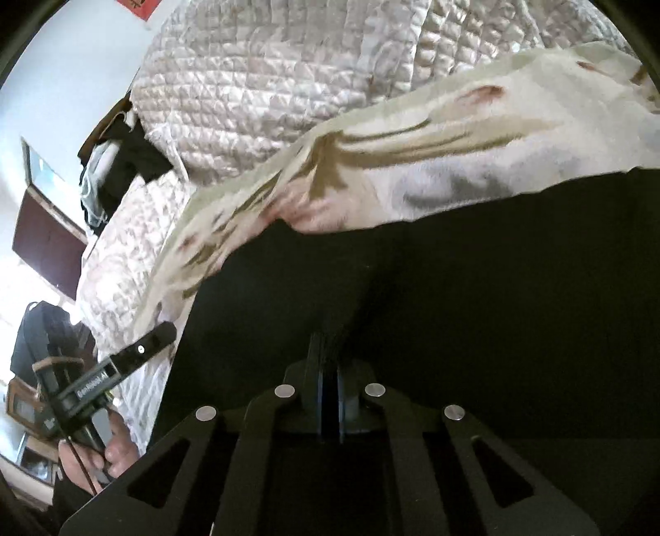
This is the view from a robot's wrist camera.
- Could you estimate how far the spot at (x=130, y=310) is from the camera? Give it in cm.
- Roughly 39.1 cm.
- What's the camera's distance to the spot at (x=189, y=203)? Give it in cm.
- Estimated at 51.4 cm.
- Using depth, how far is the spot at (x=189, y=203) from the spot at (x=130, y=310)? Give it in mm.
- Best guess: 278 mm.
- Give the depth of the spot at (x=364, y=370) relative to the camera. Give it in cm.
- 9.1 cm.
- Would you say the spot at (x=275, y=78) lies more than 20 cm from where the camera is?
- yes
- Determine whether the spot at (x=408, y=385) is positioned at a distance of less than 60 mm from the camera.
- no
